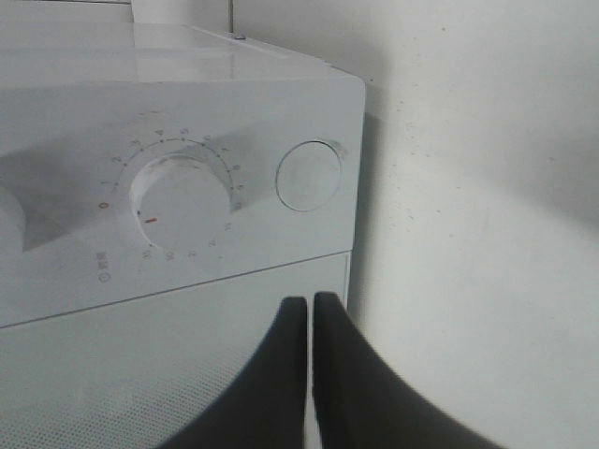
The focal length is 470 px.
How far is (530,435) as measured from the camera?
0.557 ft

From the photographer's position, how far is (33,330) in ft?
0.64

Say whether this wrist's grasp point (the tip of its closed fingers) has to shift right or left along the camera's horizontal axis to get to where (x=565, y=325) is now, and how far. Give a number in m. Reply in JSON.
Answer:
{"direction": "right", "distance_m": 0.086}

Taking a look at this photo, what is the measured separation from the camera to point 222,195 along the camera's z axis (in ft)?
0.62

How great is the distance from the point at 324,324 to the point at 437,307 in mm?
123

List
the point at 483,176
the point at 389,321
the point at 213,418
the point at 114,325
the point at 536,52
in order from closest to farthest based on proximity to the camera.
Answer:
the point at 213,418
the point at 536,52
the point at 483,176
the point at 114,325
the point at 389,321

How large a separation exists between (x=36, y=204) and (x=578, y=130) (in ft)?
0.61

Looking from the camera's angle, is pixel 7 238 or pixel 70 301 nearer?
pixel 7 238

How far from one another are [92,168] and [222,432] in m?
0.14

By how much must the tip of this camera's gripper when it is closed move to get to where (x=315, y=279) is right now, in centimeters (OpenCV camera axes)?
(0.8, 0.6, 12.6)

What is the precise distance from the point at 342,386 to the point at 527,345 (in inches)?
4.65

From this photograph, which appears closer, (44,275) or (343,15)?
(44,275)

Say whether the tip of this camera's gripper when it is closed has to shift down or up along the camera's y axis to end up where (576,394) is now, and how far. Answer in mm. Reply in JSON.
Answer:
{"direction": "down", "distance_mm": 29}

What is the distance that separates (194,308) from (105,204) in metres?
0.07

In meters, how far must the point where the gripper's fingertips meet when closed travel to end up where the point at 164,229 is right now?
0.09

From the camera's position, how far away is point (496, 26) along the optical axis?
0.552ft

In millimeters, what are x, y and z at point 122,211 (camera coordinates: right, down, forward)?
(-71, 2, 188)

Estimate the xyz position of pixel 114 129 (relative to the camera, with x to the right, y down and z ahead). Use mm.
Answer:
(-69, -29, 176)

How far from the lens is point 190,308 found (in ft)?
0.72

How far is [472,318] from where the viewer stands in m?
0.19

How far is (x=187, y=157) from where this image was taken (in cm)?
18.7

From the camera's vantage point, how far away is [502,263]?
17.4 cm

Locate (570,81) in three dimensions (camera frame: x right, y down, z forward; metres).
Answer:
(0.083, -0.039, 0.145)

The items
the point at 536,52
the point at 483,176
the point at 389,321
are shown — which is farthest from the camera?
the point at 389,321

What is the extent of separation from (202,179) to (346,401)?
0.409 feet

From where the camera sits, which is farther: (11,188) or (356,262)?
(356,262)

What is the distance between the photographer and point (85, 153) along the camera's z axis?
0.17 m
